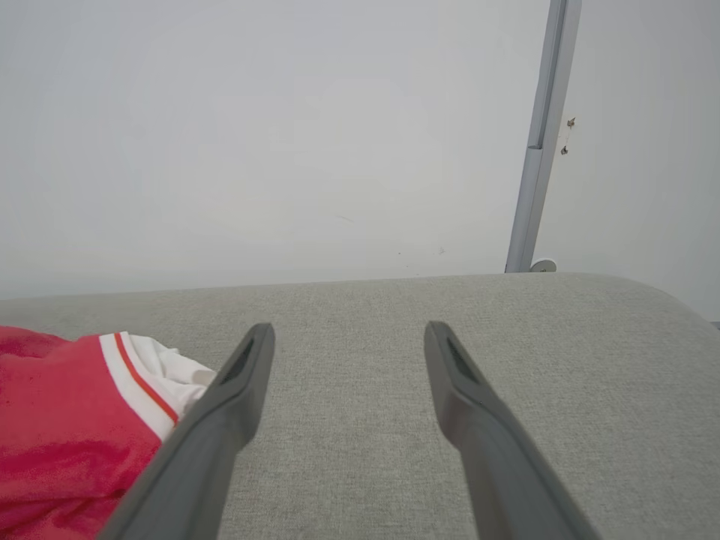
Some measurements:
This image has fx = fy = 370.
Query: How much distance separates the camera from the spot at pixel (689, 468)?
Result: 20.7 centimeters
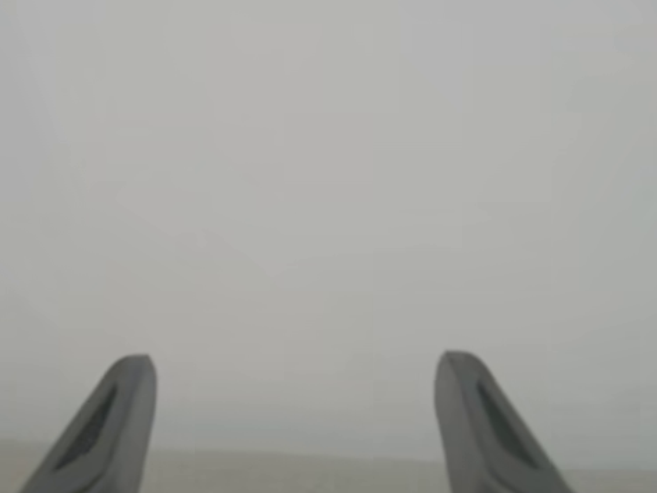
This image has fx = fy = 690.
Query: How much distance separates the camera from the spot at pixel (177, 263)?
Result: 57.5 centimeters
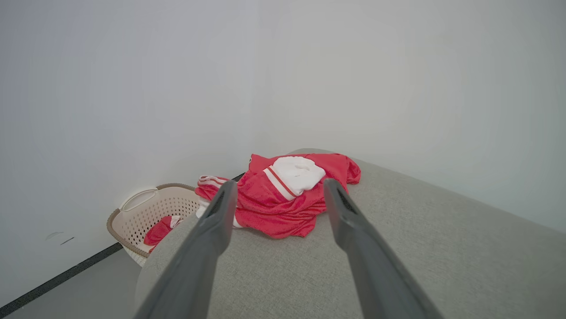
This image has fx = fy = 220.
Query: How much distance separates the camera from the garment at (283, 199)?
Result: 29.0 centimeters
